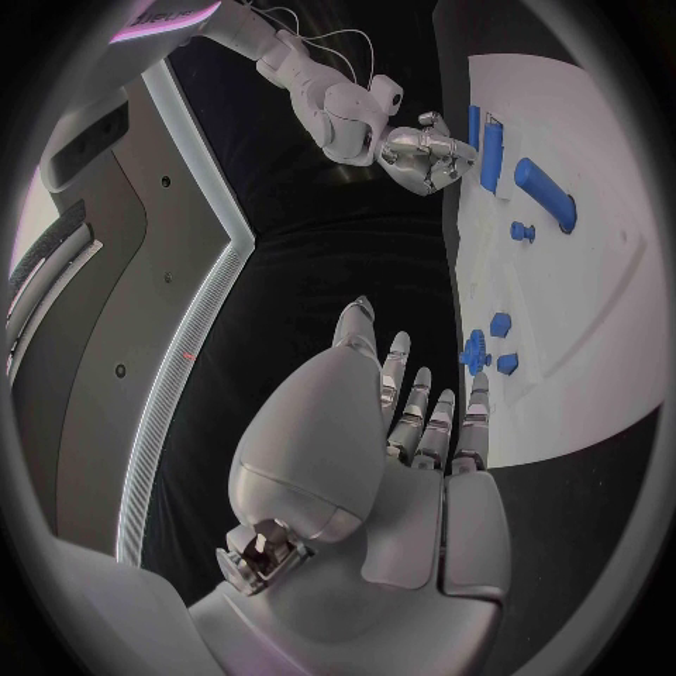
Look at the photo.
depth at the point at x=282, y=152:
1044 mm
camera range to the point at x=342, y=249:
1175 mm
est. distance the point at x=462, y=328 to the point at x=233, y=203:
1974 mm
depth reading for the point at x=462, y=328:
342 mm
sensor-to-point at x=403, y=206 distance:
1061 mm
